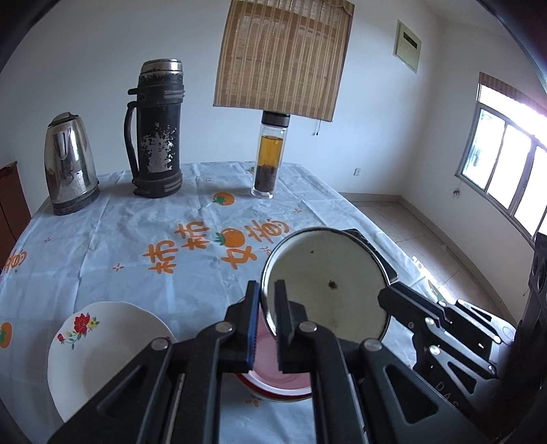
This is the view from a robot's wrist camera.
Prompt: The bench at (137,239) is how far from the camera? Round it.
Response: 33 centimeters

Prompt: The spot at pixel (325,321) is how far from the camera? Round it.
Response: 16 centimeters

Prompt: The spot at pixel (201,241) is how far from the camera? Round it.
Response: 36 centimeters

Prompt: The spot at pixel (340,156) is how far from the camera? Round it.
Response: 215 centimeters

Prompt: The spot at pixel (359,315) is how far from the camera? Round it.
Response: 15 centimeters

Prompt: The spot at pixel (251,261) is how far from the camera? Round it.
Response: 35 centimeters

